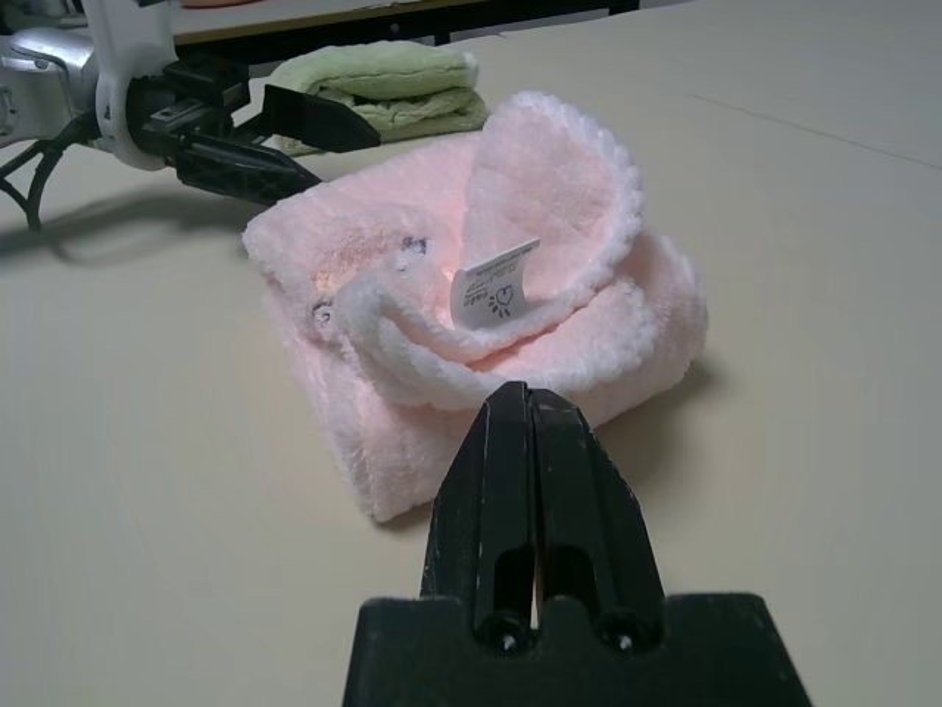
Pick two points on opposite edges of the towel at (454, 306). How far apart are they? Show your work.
True size ≈ 13.8 cm
Endpoints: (299, 377), (641, 222)
Size in pixels = √((641 - 299)² + (377 - 222)²) = 375 px
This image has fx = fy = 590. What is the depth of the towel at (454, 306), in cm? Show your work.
Distance from the camera = focal length · true size / size in pixels = 590 · 13.8 / 375 = 21.7 cm
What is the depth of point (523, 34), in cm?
78.1
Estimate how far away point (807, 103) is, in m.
0.487
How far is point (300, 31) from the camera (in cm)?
103.4
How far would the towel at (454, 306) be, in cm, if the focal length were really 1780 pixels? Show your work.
Distance from the camera = focal length · true size / size in pixels = 1780 · 13.8 / 375 = 65.5 cm
